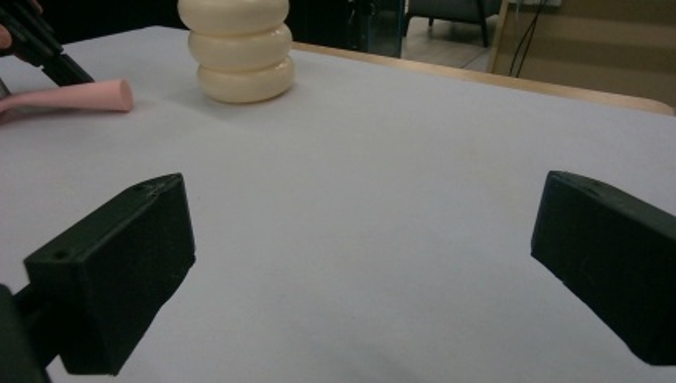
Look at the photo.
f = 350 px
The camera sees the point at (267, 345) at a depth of 145mm.
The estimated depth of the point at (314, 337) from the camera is 147mm.
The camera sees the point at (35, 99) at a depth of 330mm.
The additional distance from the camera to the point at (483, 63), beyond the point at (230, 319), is 2517mm.
